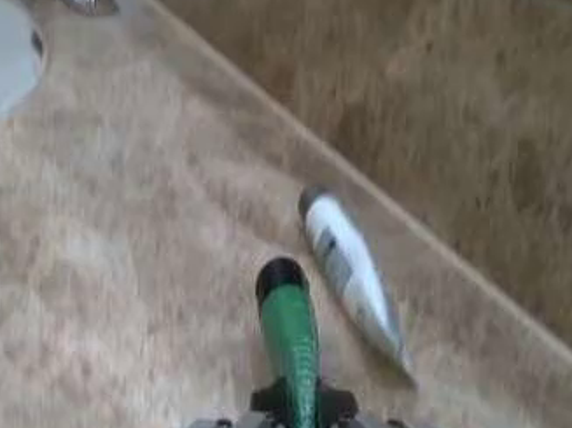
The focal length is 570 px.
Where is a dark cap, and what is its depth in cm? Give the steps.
Location: (279, 278)
Edge pixels: (255, 287), (301, 270)
Apparent size = √((301 - 255)² + (287 - 270)²) = 49 px
True size ≈ 2.2 cm
Distance = focal length · true size / apparent size = 570 · 2.2 / 49 = 25.6 cm
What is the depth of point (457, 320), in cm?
30.7
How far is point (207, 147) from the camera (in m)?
0.409
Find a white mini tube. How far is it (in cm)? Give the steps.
Location: (352, 283)
Edge pixels: (310, 189), (401, 370)
Apparent size = √((401 - 310)² + (370 - 189)²) = 203 px
True size ≈ 10.3 cm
Distance = focal length · true size / apparent size = 570 · 10.3 / 203 = 28.9 cm
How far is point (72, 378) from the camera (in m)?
0.252
